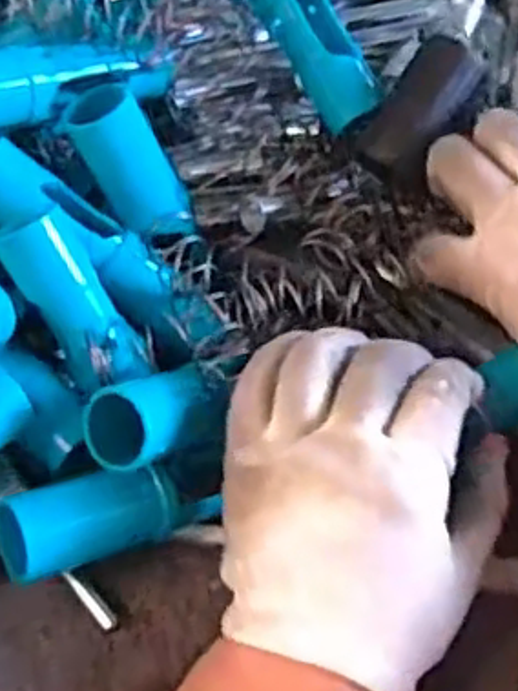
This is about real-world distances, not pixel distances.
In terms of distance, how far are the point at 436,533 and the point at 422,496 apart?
0.046 ft

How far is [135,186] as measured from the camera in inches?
16.19

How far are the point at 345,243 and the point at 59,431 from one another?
0.13m

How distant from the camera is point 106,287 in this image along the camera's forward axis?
411 millimetres

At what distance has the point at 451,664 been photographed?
36.5 cm

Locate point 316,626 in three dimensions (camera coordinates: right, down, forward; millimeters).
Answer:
(18, 86, 322)

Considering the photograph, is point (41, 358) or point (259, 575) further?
point (41, 358)

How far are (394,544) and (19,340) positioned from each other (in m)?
0.17

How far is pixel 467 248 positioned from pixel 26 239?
169 mm

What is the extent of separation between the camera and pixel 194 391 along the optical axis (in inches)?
14.79

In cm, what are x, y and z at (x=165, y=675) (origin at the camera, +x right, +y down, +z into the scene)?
(-3.2, 11.3, 36.3)

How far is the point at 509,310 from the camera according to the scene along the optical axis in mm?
386

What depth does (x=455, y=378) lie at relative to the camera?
353mm

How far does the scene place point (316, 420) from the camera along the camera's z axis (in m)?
0.34

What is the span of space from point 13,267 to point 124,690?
0.508ft

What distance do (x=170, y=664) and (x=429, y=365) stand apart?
5.43 inches

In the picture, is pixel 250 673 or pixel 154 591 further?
pixel 154 591

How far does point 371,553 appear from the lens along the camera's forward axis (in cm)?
32.1

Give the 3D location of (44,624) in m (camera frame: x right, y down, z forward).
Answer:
(-0.074, 0.096, 0.366)

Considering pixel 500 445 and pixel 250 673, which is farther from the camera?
pixel 500 445

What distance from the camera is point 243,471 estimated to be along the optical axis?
0.34 m
